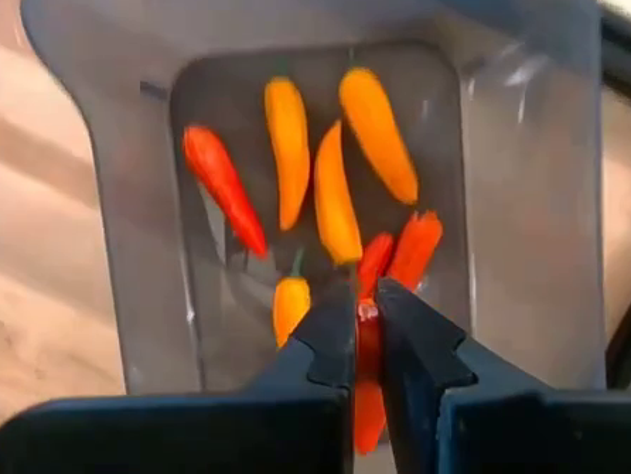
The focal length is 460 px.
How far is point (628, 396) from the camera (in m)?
0.036
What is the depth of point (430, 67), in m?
0.191
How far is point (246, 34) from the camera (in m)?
0.187
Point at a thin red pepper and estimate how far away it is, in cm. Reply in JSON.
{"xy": [210, 162], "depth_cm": 18.0}
